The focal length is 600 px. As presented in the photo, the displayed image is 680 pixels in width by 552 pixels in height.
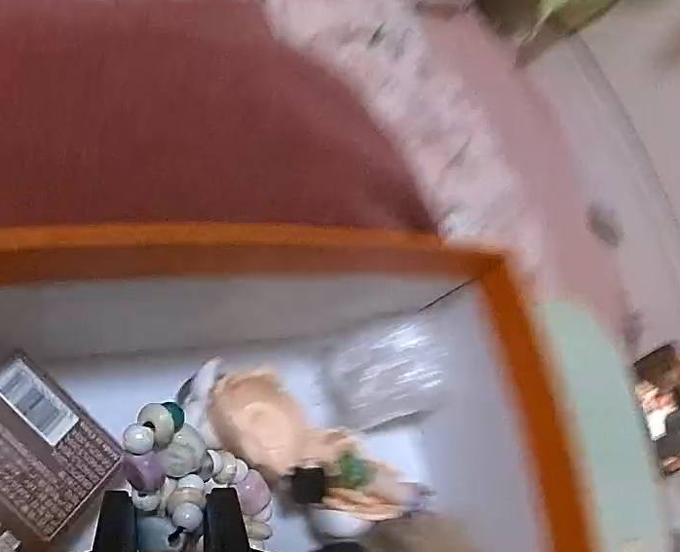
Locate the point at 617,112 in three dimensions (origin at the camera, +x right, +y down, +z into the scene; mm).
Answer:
(461, -268, 878)

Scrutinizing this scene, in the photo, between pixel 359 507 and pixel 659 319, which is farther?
pixel 659 319

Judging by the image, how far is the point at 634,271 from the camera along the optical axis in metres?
0.853

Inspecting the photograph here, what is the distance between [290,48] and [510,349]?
0.552ft

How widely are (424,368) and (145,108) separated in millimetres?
126

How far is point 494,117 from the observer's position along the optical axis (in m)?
0.799

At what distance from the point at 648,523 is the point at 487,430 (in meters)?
0.197

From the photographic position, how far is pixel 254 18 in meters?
0.266

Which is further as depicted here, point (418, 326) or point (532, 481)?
point (418, 326)

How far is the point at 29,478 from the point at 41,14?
0.163 metres

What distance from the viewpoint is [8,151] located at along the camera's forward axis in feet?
0.504

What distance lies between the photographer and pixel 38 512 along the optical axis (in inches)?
4.50

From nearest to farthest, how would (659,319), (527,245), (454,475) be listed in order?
(454,475), (527,245), (659,319)

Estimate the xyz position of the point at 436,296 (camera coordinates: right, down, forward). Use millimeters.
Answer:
(33, 6, 205)

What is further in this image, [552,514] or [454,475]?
[454,475]

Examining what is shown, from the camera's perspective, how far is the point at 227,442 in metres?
0.152

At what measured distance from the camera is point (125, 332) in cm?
14.6

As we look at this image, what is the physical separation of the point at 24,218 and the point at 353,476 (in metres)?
0.116

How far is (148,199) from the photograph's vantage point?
17.4 cm

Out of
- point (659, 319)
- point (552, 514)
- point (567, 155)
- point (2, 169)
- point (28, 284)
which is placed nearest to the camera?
point (28, 284)

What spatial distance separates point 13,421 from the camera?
122 millimetres

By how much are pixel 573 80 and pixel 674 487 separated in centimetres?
63.8

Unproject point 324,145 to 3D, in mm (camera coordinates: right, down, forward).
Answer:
(-4, -52, 238)
